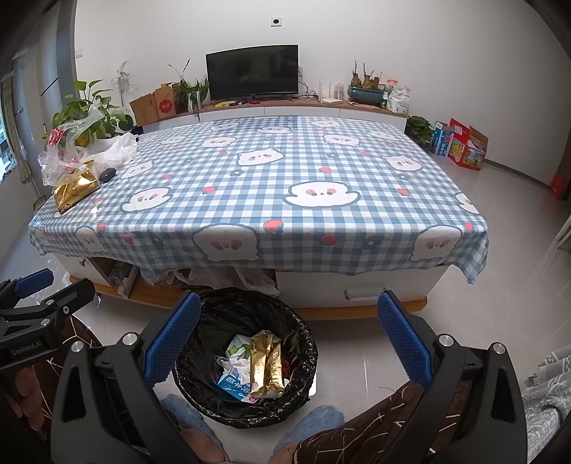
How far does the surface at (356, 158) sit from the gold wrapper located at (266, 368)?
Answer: 539 mm
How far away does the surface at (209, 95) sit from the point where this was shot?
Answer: 1502 mm
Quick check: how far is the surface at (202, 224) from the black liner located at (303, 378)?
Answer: 306 mm
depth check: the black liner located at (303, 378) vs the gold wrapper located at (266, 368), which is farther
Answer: the gold wrapper
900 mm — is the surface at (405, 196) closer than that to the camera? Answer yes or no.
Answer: yes
